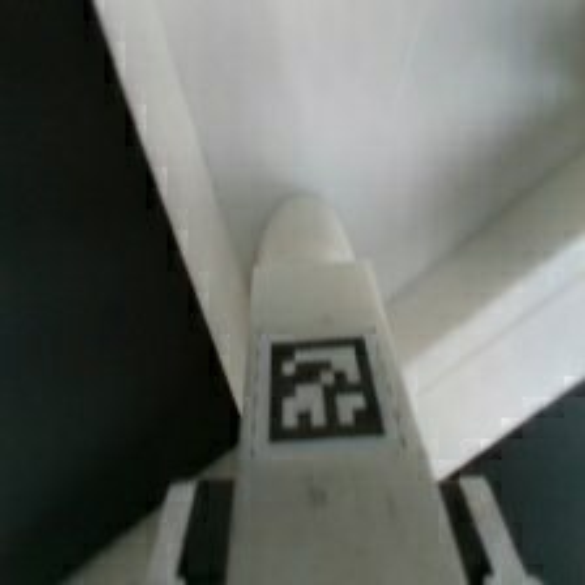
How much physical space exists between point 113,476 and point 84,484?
0.037 ft

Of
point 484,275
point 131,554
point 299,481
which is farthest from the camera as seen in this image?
point 131,554

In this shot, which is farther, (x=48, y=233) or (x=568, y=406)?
(x=568, y=406)

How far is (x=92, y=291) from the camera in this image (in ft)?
0.470

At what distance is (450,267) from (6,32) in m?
0.146

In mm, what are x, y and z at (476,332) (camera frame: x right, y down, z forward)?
(54, 8, 123)

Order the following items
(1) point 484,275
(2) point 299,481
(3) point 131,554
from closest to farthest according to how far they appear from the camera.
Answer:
(2) point 299,481
(1) point 484,275
(3) point 131,554

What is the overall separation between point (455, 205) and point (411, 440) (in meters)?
0.086

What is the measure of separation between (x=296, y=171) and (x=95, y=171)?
6.5cm

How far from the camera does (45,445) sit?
156mm

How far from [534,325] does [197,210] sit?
10.1cm

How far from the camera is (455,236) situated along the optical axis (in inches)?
5.64

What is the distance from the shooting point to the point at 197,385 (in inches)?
6.04

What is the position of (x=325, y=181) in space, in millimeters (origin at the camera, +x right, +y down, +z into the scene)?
(9, -20, 137)

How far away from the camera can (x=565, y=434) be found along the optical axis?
165 millimetres

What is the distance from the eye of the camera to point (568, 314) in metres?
0.123

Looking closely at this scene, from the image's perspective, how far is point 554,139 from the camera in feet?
0.451

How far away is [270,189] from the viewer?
137 millimetres

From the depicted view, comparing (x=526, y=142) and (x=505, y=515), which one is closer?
(x=526, y=142)

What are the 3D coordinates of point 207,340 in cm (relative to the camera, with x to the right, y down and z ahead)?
(-3.2, 1.1, 15.0)

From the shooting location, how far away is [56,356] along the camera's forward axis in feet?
0.487

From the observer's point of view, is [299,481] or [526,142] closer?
[299,481]
